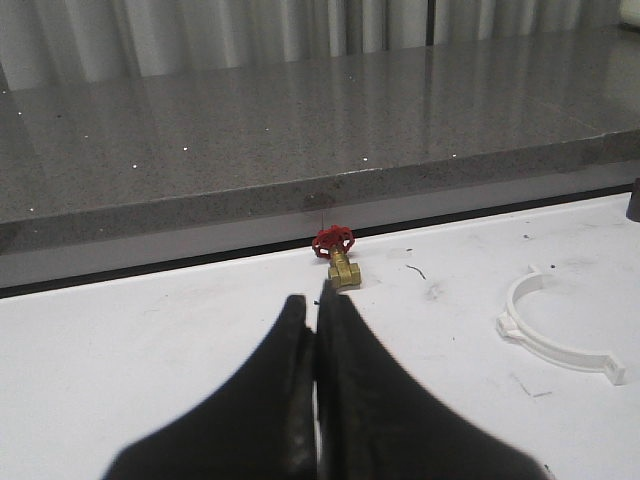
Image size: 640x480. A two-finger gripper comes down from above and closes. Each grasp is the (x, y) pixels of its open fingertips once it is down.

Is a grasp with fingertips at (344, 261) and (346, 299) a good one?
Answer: No

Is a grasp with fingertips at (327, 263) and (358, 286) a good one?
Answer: No

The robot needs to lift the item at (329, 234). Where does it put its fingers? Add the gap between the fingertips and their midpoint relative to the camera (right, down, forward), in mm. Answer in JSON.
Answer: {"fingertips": [[317, 277], [367, 271]], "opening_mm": 58, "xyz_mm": [25, 65, 566]}

